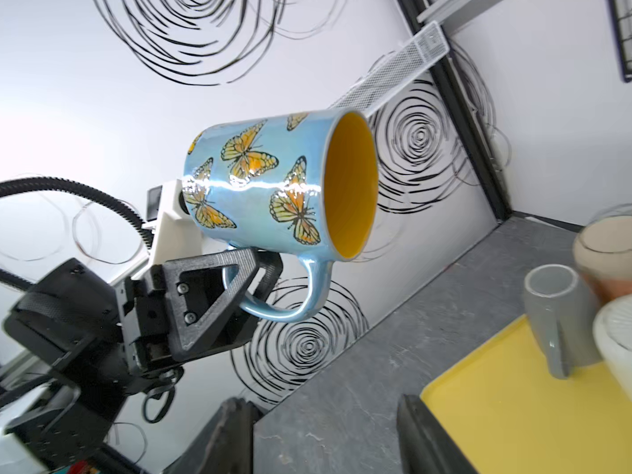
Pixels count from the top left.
Operator: If a crop mistakenly cut the part of the yellow tray at (559, 442) out of the photo, which half was kept, left or right?
Robot: Left
Operator: If the camera turned toward the yellow tray at (559, 442) and badly overshot, from which edge of the view would the yellow tray at (559, 442) leave, left or right?
Robot: Left
